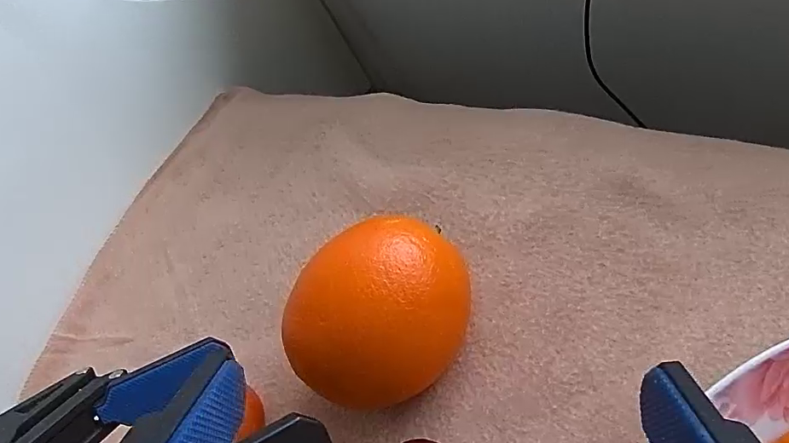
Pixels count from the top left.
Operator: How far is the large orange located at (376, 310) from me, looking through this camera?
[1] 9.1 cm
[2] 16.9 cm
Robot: 2
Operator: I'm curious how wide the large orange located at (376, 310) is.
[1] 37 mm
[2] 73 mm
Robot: 2
